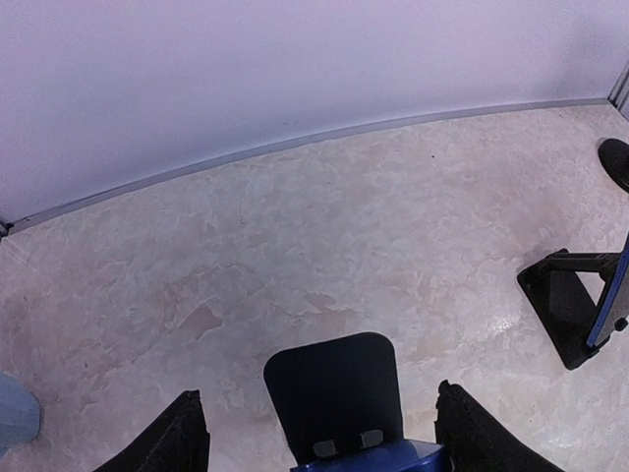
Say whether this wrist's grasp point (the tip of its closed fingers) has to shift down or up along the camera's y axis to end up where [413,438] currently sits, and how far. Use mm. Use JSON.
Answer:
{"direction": "down", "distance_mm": 111}

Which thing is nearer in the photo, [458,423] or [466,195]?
[458,423]

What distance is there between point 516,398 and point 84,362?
1.348 ft

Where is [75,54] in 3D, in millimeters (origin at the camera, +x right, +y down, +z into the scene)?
(-249, -188, 264)

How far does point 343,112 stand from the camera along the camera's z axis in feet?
1.42

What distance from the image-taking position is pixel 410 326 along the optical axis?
29.2 cm

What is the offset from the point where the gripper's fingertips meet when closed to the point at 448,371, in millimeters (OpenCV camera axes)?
(113, 64, 174)

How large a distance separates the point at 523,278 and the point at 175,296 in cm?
34.5

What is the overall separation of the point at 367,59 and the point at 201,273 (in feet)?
1.00

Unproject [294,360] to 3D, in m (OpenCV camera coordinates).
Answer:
(-0.010, 0.060, 0.162)

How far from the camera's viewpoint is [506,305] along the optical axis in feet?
0.97

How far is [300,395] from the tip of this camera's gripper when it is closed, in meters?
0.08

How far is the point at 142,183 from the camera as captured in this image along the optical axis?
41.7 centimetres

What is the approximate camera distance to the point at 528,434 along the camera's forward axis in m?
0.23

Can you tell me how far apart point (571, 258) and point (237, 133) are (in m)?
0.40

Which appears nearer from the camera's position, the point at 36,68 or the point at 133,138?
the point at 36,68

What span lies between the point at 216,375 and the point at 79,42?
1.156 feet

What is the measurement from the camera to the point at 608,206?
34.9 centimetres

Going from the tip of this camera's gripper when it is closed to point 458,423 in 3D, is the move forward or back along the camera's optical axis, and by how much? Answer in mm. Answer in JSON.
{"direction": "back", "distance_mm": 18}

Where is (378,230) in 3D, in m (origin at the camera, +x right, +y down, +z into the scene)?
(0.064, -0.006, 0.348)

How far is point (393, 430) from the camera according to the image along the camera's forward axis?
0.595 ft

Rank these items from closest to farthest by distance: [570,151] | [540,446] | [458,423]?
[458,423]
[540,446]
[570,151]

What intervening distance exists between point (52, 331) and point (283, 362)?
309 mm

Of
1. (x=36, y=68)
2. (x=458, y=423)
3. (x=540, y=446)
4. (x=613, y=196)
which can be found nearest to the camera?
(x=458, y=423)

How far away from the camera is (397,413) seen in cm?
17.8

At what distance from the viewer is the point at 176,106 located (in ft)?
1.18

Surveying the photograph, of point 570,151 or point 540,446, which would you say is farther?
point 570,151
